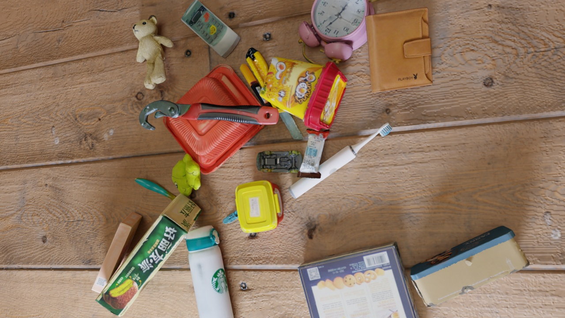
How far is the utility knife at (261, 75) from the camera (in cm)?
79.5
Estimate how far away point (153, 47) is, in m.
0.824
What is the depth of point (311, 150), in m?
0.736
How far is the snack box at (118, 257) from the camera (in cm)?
85.6
